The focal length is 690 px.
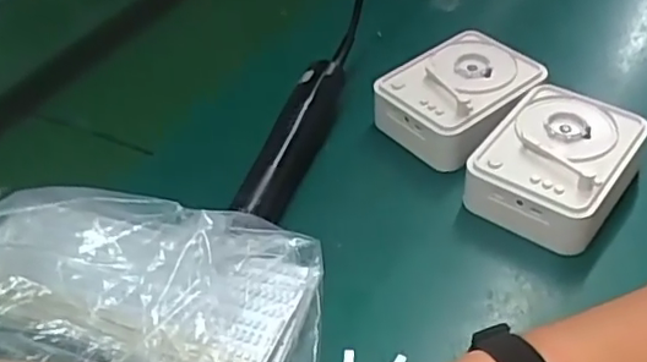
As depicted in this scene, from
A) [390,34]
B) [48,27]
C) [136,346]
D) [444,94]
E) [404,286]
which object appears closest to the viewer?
[136,346]

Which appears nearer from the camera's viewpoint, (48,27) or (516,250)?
(516,250)

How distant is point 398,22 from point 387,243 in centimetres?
30.0

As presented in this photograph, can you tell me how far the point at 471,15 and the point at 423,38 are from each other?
78 mm

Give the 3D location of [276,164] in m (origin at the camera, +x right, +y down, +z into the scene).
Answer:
(-0.036, -0.013, 0.528)

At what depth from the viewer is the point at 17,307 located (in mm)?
390

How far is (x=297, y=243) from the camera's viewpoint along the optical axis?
477 mm

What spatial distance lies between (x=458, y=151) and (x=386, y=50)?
0.192 m

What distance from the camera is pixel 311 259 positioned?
0.482m

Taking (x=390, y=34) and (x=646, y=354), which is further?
(x=390, y=34)

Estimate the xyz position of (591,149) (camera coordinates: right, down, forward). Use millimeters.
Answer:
(196, -23, 501)

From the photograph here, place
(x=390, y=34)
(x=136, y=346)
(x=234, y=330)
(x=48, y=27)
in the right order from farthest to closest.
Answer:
(x=48, y=27)
(x=390, y=34)
(x=234, y=330)
(x=136, y=346)

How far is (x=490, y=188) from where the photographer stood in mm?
495

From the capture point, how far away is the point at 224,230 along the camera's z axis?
474mm

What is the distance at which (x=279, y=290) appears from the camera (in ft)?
1.551

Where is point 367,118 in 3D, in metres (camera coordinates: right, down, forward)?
(0.039, -0.056, 0.613)

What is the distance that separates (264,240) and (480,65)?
247mm

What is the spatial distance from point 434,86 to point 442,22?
191mm

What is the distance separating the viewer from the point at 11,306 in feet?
1.280

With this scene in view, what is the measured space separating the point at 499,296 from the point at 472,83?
187 millimetres

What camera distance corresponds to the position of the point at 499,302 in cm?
46.7

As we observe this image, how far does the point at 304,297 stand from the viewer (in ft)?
1.532

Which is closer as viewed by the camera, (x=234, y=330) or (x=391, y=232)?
(x=234, y=330)
